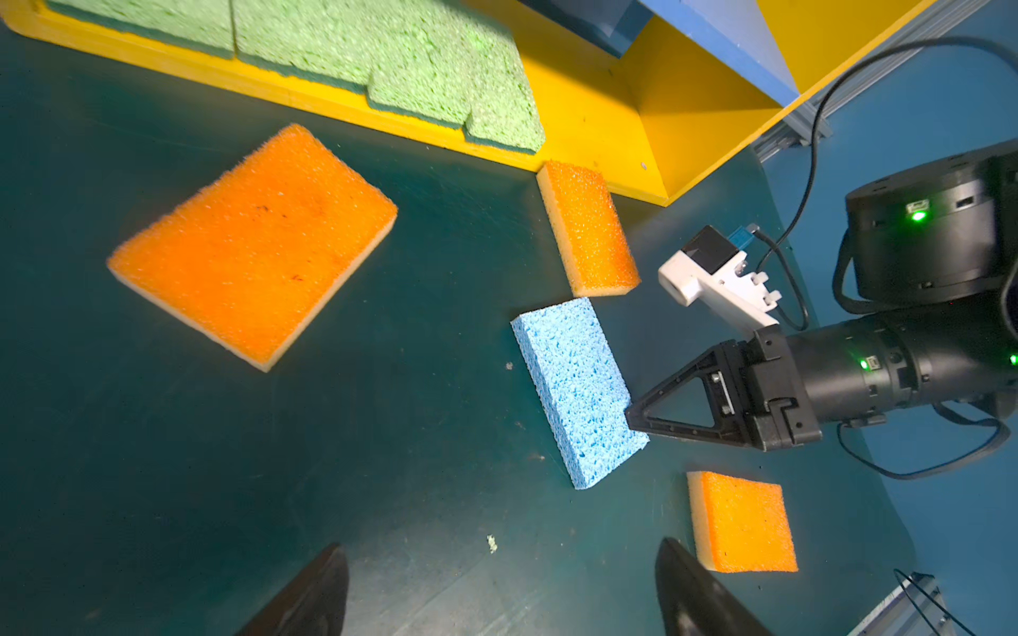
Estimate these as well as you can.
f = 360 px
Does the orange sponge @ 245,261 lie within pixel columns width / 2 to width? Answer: no
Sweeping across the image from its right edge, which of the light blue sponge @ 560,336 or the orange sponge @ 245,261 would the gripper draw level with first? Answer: the light blue sponge
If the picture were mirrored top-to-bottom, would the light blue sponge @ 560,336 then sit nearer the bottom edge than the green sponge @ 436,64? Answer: no
